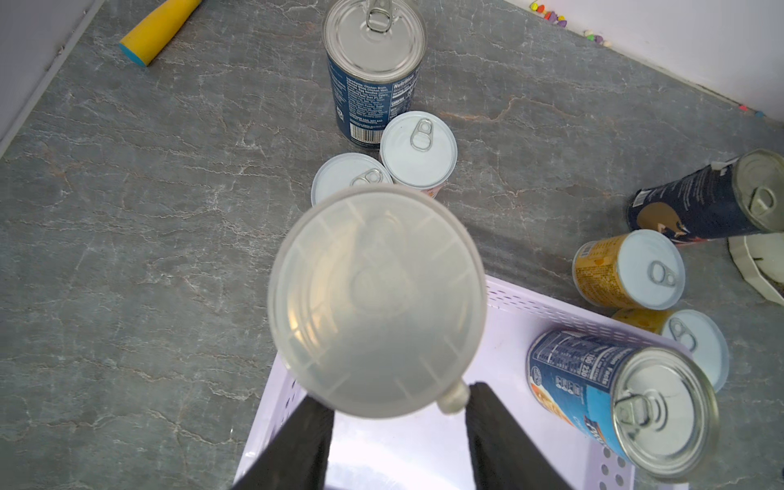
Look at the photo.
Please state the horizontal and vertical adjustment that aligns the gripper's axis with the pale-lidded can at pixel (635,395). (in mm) Right by 175 mm, then down by 97 mm
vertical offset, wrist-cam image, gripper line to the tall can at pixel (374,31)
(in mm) Up by 130 mm
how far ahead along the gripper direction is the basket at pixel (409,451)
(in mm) Around 95 mm
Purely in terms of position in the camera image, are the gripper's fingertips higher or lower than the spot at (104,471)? Higher
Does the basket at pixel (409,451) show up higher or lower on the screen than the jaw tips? Lower
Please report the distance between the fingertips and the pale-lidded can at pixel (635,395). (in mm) Around 212 mm
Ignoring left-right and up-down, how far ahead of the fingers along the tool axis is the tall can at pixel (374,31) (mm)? Around 212 mm
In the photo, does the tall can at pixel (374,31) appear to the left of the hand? Yep
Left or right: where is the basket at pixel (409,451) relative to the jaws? Right
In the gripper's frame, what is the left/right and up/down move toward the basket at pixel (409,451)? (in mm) Right by 15 mm, then down by 214 mm
